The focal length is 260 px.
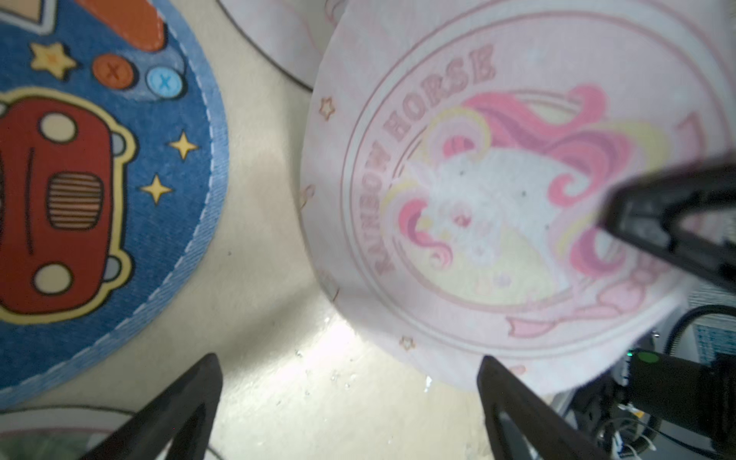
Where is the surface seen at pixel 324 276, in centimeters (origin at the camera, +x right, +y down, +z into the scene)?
(-1.7, 2.6, 13.7)

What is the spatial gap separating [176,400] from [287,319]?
0.060m

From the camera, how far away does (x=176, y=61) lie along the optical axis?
0.112 metres

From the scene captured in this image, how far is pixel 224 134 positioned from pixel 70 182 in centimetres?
5.6

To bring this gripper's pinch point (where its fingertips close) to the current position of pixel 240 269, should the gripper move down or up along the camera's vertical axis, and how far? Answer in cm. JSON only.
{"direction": "up", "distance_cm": 3.0}

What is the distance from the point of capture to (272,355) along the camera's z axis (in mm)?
126

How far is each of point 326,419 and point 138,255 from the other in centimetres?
11.7

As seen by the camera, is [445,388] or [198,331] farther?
[445,388]

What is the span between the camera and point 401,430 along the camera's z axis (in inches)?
6.25

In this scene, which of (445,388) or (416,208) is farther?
(445,388)

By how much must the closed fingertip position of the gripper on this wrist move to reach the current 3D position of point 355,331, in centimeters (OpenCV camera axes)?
(-0.1, 0.7, 5.1)

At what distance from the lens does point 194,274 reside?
113 mm

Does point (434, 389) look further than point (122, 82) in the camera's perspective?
Yes

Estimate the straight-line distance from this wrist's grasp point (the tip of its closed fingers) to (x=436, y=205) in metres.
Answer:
0.068

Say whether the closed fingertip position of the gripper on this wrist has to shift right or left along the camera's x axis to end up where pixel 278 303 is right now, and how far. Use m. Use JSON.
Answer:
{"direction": "left", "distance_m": 0.039}

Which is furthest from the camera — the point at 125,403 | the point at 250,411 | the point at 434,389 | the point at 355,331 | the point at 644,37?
the point at 434,389

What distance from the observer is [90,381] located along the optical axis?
0.096m

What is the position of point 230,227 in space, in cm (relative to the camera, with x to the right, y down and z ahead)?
(-5.9, 0.2, 12.0)

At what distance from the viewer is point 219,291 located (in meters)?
0.117

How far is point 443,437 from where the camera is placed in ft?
0.572

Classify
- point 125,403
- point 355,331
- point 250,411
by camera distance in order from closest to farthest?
point 125,403
point 250,411
point 355,331

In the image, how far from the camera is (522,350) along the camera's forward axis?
0.379ft

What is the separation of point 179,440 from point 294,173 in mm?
106

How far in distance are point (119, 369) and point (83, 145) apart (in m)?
0.082

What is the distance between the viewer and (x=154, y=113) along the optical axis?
0.107 metres

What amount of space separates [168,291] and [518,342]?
0.153 m

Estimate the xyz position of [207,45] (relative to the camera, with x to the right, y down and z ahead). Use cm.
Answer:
(-6.9, -7.7, 11.9)
